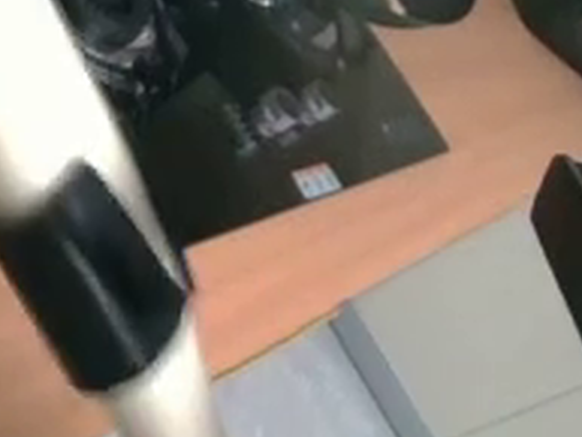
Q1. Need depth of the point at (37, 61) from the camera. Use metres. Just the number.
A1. 0.110

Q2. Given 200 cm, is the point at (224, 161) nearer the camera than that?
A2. yes

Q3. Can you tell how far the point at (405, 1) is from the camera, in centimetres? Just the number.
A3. 111.9

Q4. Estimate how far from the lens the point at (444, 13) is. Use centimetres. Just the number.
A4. 110.2

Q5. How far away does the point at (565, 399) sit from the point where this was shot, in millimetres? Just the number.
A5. 2078

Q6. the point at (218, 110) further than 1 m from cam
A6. no

